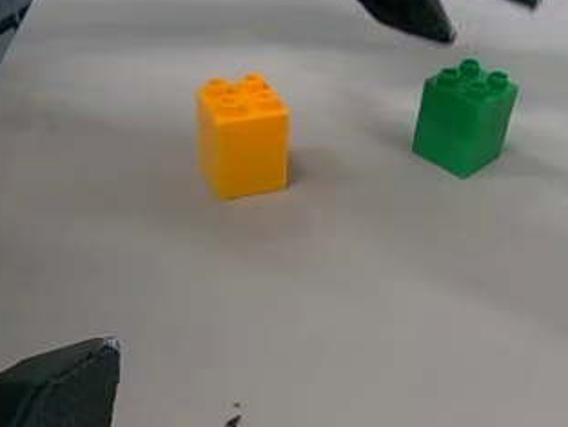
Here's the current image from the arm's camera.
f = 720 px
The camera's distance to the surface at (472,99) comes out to thirty-two centimetres.
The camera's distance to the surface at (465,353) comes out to twenty-four centimetres.
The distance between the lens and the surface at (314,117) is thirty-six centimetres.
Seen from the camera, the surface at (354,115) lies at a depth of thirty-seven centimetres.
